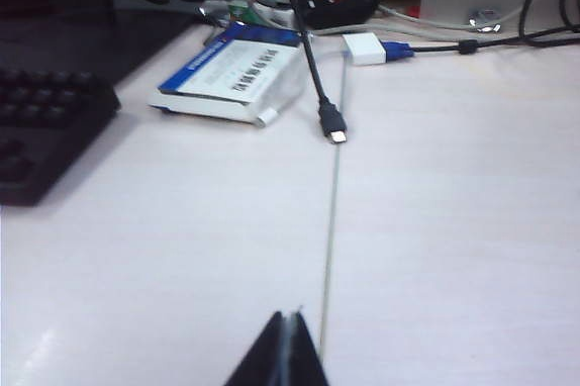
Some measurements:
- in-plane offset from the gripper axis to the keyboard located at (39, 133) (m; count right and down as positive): (-0.21, 0.08)
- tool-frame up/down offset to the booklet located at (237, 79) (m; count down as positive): 0.08
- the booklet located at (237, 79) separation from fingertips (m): 0.37
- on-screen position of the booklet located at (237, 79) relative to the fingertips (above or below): above
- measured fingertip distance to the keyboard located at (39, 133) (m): 0.33
